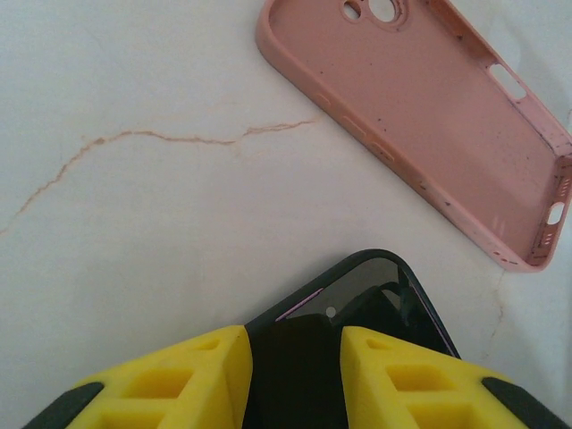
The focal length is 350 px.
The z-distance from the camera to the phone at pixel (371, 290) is 109 mm.
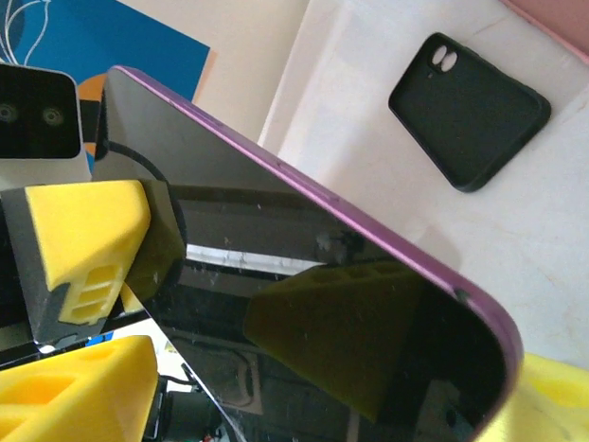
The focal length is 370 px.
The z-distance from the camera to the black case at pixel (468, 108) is 272 mm.
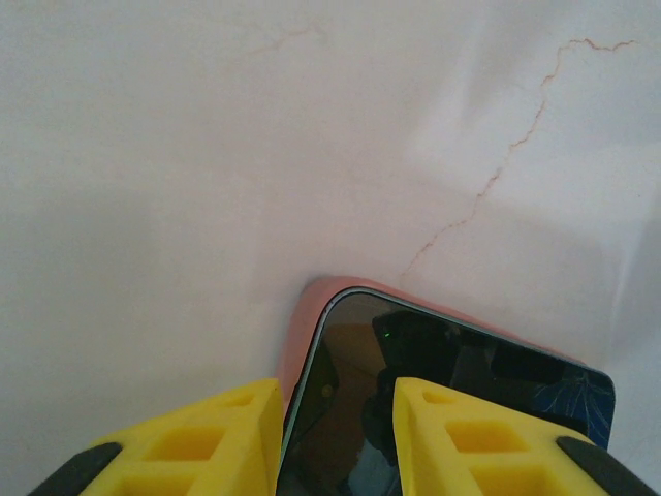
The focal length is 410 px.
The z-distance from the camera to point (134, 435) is 66 mm.
